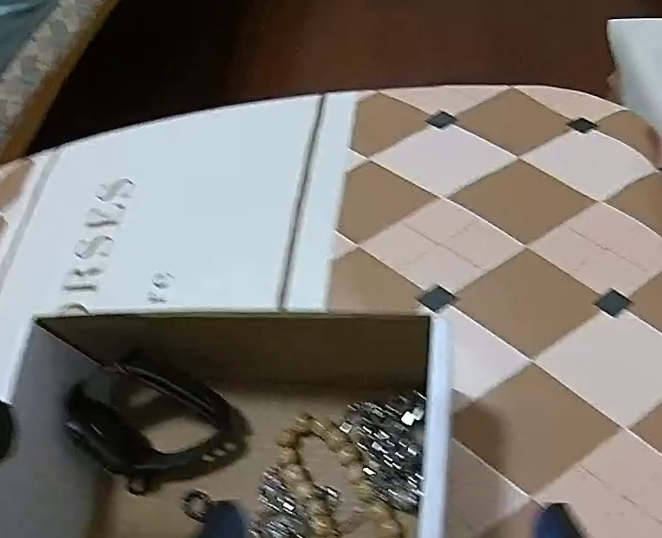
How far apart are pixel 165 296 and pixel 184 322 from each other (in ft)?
0.323

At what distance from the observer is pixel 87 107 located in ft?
4.081

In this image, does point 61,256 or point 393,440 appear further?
point 61,256

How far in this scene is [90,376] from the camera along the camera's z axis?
23.7 cm

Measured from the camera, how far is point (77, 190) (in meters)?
0.358

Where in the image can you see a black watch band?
[151,422]

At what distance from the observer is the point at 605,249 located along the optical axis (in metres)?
0.239

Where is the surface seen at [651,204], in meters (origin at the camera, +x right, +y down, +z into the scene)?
(0.166, -0.041, 0.245)

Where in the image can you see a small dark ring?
[198,504]

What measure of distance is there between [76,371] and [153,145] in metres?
0.186

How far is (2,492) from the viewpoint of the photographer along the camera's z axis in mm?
176

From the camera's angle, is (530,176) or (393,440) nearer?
(393,440)

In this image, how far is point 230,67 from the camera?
116.8 cm

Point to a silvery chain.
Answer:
(393,439)

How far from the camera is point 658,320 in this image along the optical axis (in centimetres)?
21.3

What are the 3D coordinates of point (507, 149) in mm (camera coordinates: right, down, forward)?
(96, -70, 284)

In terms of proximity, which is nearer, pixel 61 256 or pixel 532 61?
pixel 61 256

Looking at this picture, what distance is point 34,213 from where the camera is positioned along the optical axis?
36.1 cm

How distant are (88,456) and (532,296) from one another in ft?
0.743

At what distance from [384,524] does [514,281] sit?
0.126m

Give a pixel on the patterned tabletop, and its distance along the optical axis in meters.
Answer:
(567, 270), 0.237 meters
